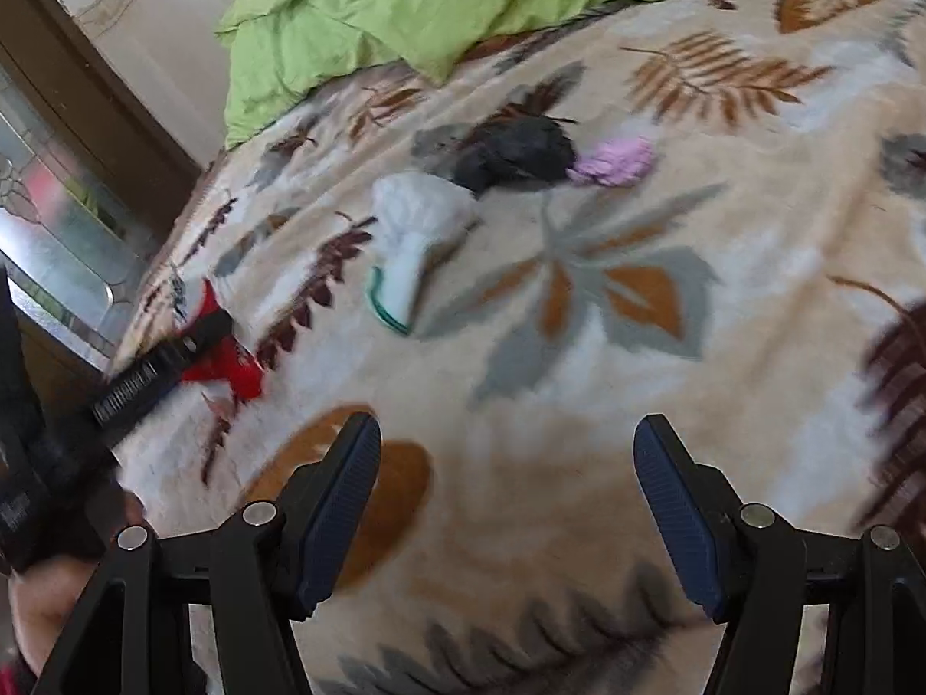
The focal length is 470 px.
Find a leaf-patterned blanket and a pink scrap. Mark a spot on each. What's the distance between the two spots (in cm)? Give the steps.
Leaf-patterned blanket: pixel (861, 279), depth ≈ 16.5 cm
Pink scrap: pixel (619, 161), depth ≈ 25.6 cm
Difference across the image ≈ 11.6 cm
Depth difference = 25.6 - 16.5 = 9.1 cm
Total distance = √(difference across the image² + depth difference²) = √(11.6² + 9.1²) = 14.7 cm
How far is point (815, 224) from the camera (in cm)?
18.5
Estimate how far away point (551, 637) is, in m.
0.135
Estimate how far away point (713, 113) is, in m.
0.267
